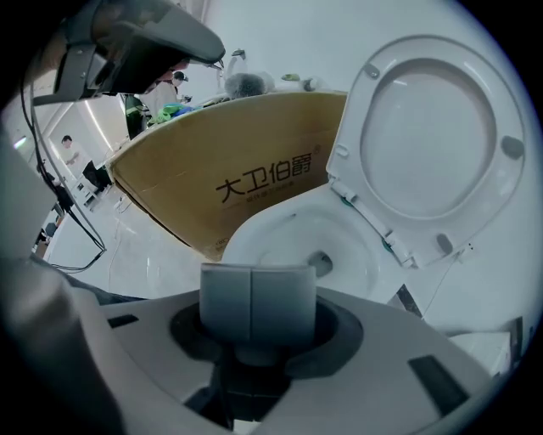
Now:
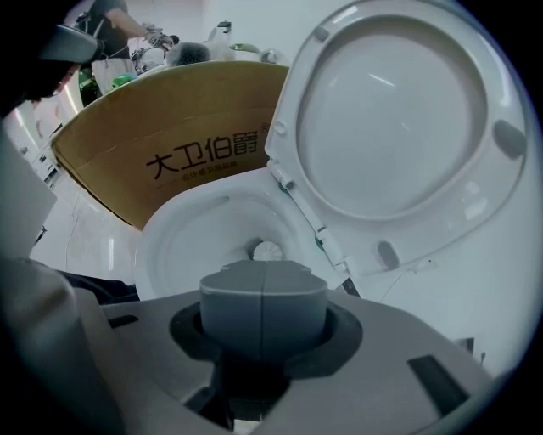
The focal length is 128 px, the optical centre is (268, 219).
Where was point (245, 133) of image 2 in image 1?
[302, 156]
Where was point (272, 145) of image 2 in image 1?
[333, 165]
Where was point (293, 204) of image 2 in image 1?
[359, 215]
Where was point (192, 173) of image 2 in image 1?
[255, 195]
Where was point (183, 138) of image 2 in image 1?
[250, 164]
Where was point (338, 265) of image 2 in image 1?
[405, 262]
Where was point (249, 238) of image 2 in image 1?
[312, 250]
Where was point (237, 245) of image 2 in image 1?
[302, 258]
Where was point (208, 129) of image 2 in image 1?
[271, 154]
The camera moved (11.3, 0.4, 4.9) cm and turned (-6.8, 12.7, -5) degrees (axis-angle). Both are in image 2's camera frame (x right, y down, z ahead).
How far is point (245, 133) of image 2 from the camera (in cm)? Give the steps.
Match in image 1: (302, 156)
Lens distortion: too large to triangulate
Depth ≈ 34.1 cm
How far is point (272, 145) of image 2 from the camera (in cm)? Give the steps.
Match in image 1: (333, 165)
Lens distortion: too large to triangulate
Depth ≈ 29.0 cm
